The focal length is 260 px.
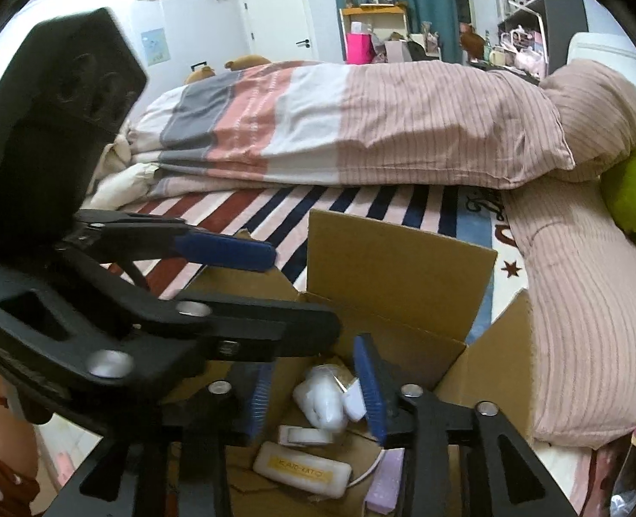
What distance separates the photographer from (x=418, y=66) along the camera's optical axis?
16.72 inches

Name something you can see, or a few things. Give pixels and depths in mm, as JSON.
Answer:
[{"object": "lilac pack", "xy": [387, 482], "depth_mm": 136}, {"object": "yellow-labelled white bottle", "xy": [302, 469], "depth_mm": 169}, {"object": "open cardboard box", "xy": [398, 272], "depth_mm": 167}]

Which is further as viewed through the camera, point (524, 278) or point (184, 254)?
point (524, 278)

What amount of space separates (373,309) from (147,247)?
6.03 inches

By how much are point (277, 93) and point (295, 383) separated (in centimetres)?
60.3

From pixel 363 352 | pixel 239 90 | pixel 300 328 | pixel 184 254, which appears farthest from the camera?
pixel 239 90

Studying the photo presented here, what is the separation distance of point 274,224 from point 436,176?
30.2 cm

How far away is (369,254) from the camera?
17.3 centimetres

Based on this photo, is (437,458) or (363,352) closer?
(437,458)

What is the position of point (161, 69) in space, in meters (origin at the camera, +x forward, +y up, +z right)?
(1.703, 1.845, -1.468)

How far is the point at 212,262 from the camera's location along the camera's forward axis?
5.41 inches

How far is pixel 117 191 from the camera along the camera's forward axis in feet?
1.897

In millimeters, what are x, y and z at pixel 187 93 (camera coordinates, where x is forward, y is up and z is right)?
(605, 501, -384)

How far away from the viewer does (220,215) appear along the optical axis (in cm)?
52.1

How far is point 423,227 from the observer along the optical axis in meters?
0.417

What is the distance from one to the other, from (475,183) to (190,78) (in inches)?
35.12

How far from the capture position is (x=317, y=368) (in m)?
0.236

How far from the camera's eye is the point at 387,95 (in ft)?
1.416
